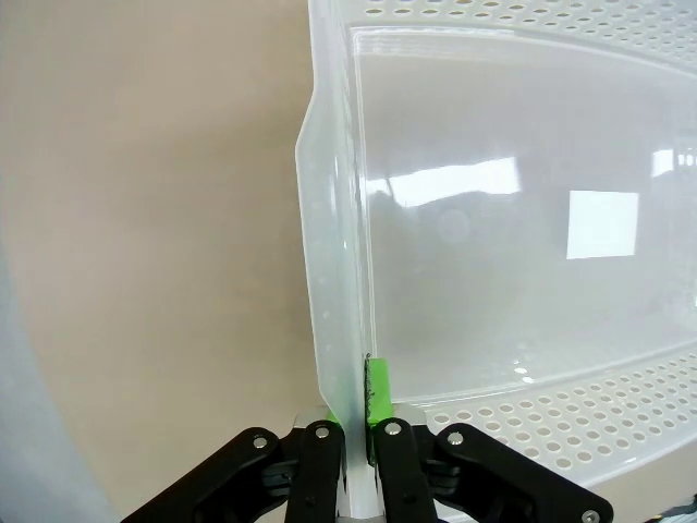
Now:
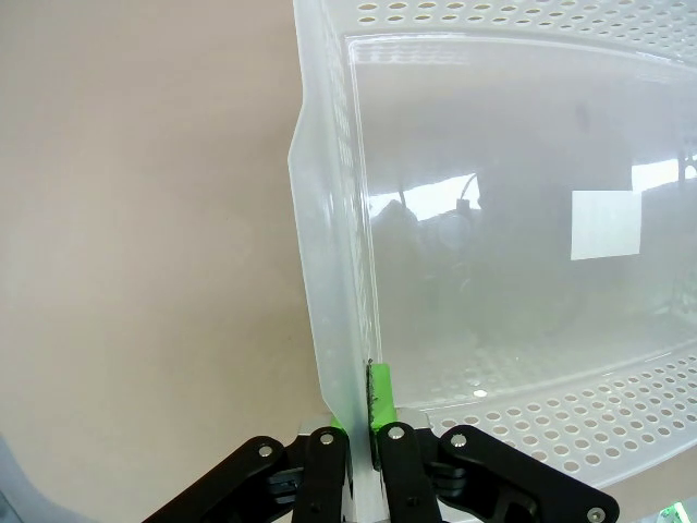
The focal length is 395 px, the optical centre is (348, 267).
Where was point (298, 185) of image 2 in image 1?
moved
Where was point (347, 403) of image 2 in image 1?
moved
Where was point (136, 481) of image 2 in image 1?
out of view
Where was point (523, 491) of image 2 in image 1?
on the gripper
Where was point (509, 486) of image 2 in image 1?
on the gripper
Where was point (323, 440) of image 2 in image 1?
on the gripper
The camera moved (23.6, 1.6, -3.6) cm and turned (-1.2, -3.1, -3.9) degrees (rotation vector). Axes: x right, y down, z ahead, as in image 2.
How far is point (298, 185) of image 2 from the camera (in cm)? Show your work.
Match in image 1: it moved, so can't triangulate
Depth ≈ 9.6 cm
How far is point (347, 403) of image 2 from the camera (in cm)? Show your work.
Match in image 1: it moved, so can't triangulate
Depth ≈ 10.7 cm
